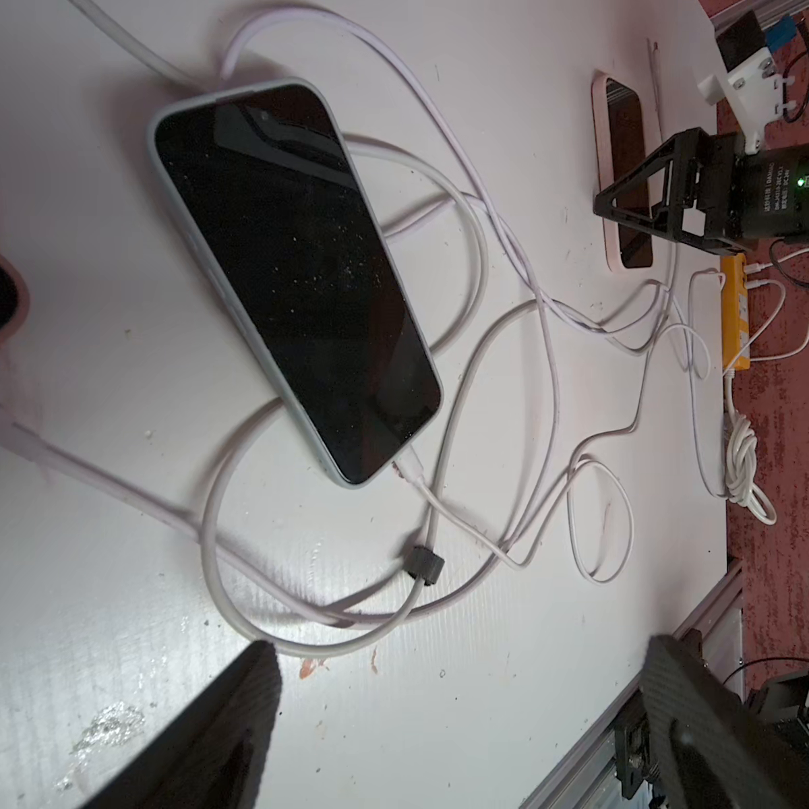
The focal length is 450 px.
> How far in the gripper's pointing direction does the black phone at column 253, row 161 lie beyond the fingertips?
Approximately 12.7 centimetres
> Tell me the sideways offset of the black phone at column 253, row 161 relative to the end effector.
Left: 7.8 centimetres
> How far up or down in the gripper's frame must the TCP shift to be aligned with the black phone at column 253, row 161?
Up: 8.6 centimetres
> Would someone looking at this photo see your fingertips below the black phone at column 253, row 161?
Yes
